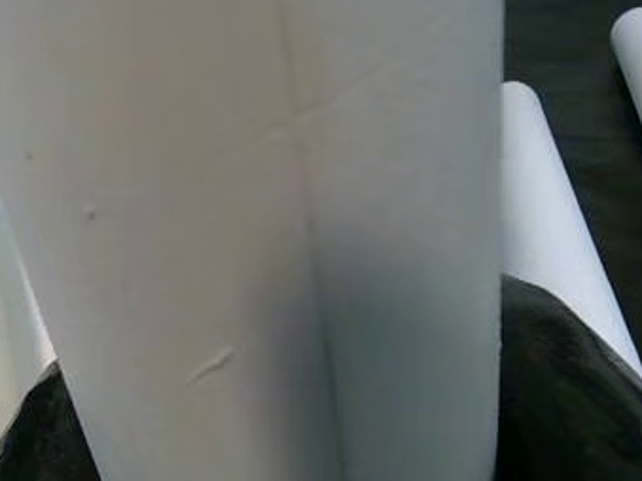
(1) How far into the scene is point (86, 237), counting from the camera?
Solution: Relative to the camera, point (86, 237) sits at a depth of 0.053 meters.
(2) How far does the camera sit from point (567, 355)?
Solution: The depth of point (567, 355) is 0.070 meters.
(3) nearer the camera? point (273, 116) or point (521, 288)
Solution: Looking at point (273, 116) and point (521, 288), what sits nearer the lens is point (273, 116).
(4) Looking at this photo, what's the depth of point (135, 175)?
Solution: Point (135, 175) is at a depth of 0.050 meters.
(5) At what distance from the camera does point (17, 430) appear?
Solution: In this image, the depth of point (17, 430) is roughly 0.066 meters.
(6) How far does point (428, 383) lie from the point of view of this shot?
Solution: Relative to the camera, point (428, 383) sits at a depth of 0.059 meters.
